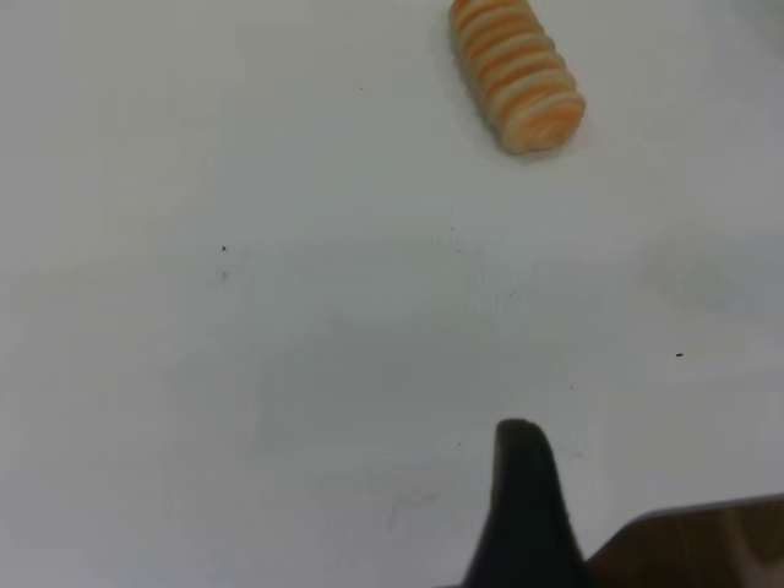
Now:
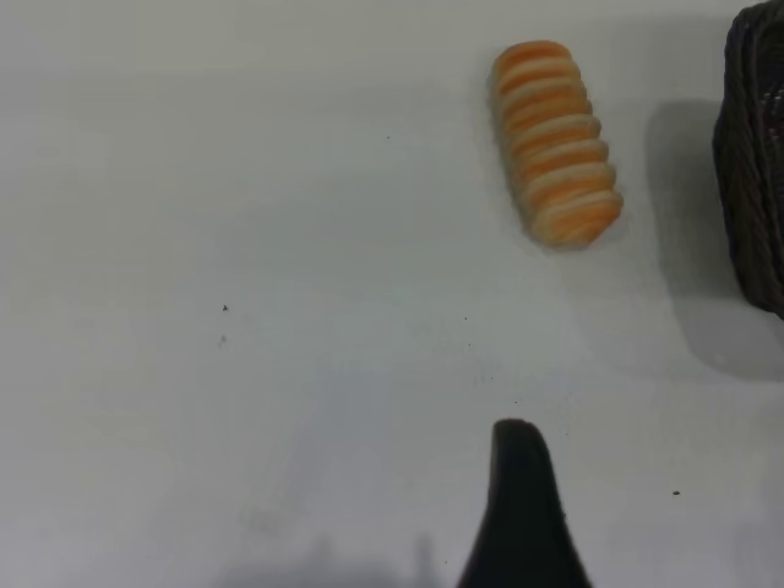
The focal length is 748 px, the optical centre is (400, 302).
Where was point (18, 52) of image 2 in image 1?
[19, 59]
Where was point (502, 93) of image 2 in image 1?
[460, 30]
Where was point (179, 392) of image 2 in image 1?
[186, 323]
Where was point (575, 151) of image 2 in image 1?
[532, 62]
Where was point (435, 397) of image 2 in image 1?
[431, 300]
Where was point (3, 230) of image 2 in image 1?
[12, 205]
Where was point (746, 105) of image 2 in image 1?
out of view
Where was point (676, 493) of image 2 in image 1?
[677, 356]
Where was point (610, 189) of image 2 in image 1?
[572, 91]
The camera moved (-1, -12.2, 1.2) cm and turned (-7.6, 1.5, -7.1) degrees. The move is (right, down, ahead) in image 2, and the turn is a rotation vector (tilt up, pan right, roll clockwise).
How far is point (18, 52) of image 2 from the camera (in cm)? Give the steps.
In image 1: (19, 59)
Lens distortion: small
Without the rotation = (19, 59) rotated by (7.6, -1.5, 7.1) degrees = (12, -112)
Parallax in y = -112 - 52 = -164 px
Pixels from centre = -112 - 302 = -414 px
Depth = (focal length * move down - pixels from centre * move ahead) / parallax = (748 * (-12.2) - (-414) * 1.2) / (-164) = (-9125.6 - (-496.8)) / (-164) = -8628.8 / (-164) = 52.6 cm
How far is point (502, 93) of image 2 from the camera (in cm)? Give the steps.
In image 1: (460, 30)
Lens distortion: small
Without the rotation = (460, 30) rotated by (7.6, -1.5, 7.1) degrees = (485, -79)
Parallax in y = -79 - 93 = -172 px
Pixels from centre = -79 - 302 = -381 px
Depth = (focal length * move down - pixels from centre * move ahead) / parallax = (748 * (-12.2) - (-381) * 1.2) / (-172) = (-9125.6 - (-457.2)) / (-172) = -8668.4 / (-172) = 50.4 cm
